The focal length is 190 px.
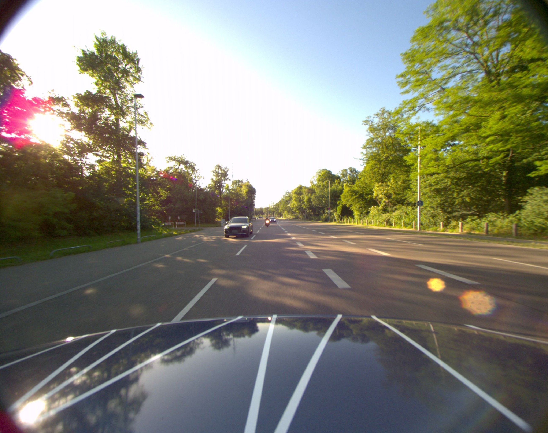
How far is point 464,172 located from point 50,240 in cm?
3200

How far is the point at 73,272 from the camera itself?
6583 mm

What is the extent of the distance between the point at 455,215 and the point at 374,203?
16.4 meters

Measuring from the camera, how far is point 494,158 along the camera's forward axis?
14761 millimetres

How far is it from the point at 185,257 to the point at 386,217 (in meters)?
25.3

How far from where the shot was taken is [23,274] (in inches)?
253

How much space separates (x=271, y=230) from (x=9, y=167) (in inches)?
771

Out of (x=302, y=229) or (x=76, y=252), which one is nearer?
(x=76, y=252)

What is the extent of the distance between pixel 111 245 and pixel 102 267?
660 centimetres

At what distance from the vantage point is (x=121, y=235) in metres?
17.5

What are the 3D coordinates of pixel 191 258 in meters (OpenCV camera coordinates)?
(-3.59, 1.70, 8.28)

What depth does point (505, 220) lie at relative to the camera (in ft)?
46.3

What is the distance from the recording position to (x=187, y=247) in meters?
11.2

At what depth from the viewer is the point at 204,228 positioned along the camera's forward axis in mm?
31943

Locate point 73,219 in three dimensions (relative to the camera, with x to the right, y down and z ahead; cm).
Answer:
(-1406, 3, 1342)

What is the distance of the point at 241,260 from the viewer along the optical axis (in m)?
7.65

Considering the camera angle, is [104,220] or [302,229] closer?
[104,220]

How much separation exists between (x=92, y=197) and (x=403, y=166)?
4131 centimetres

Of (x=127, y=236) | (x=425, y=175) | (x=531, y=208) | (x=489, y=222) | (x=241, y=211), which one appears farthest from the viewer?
(x=241, y=211)

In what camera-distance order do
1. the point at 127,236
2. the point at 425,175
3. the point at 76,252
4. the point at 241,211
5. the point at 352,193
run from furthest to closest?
1. the point at 241,211
2. the point at 352,193
3. the point at 425,175
4. the point at 127,236
5. the point at 76,252

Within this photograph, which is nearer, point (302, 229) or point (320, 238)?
point (320, 238)

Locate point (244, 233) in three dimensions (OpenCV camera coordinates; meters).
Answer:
(-2.39, 1.13, 15.08)

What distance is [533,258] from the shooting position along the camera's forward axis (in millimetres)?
6552
